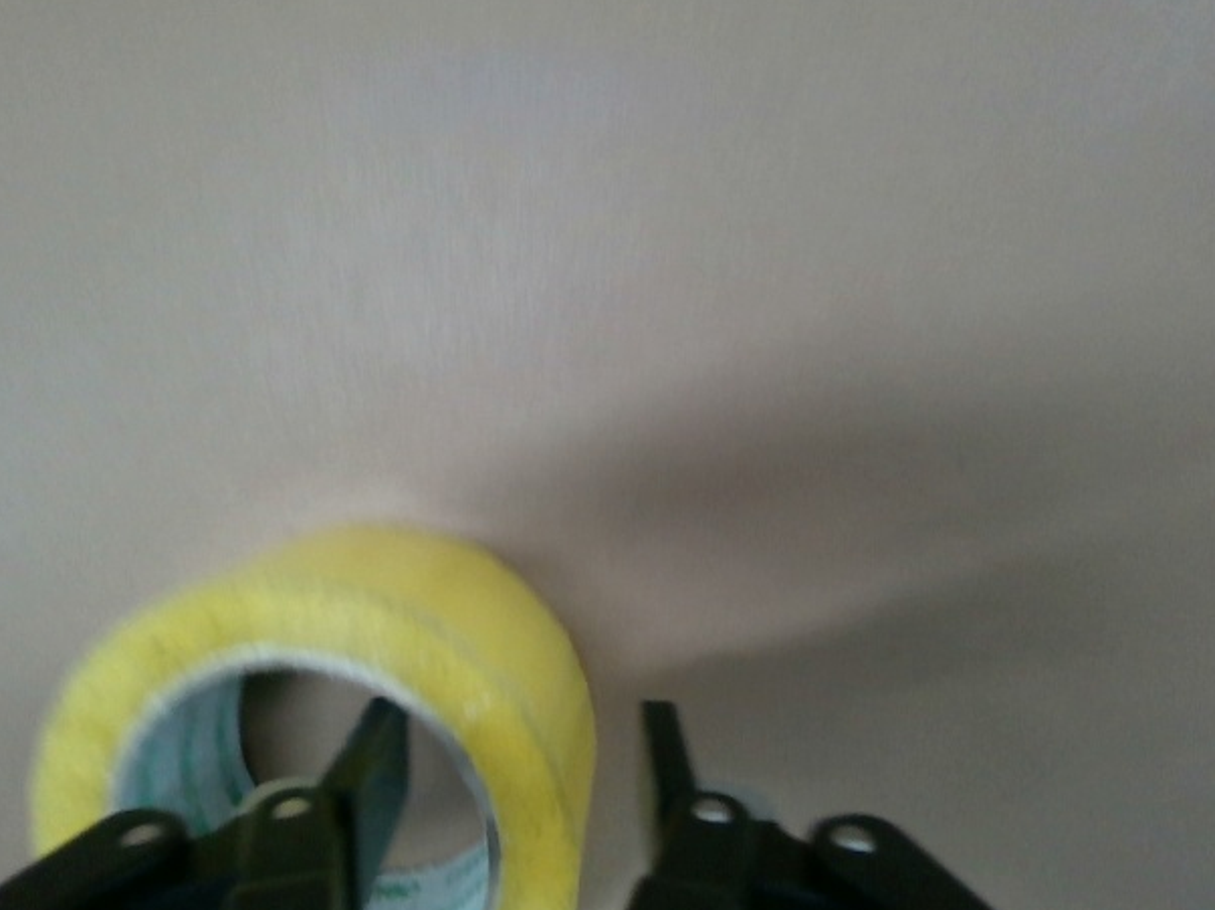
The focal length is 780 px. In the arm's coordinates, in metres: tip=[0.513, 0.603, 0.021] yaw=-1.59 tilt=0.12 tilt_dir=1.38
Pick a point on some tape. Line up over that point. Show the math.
Tape: at (414, 616)
Where the gripper would land: (526, 743)
Gap right in the image ≈ -0.016 m
Gap up in the image ≈ 0.034 m
Image right, in the arm's axes = (cos(yaw), sin(yaw)) = (cos(-1.59), sin(-1.59)) = (-0.019, -1.000)
Image up, in the arm's axes = (-sin(yaw), cos(yaw)) = (1.000, -0.019)
Move = gap right · image right + gap up · image up = -0.016 · (-0.019, -1.000) + 0.034 · (1.000, -0.019) = (0.034, 0.015) m
Goal = tip + move = (0.513, 0.603) + (0.034, 0.015) = (0.547, 0.618) m
Length of the move = √(0.034² + 0.015²) = 0.037 m
Lined up before moving (within 0.02 m)? 0.037 ≥ 0.02, so no
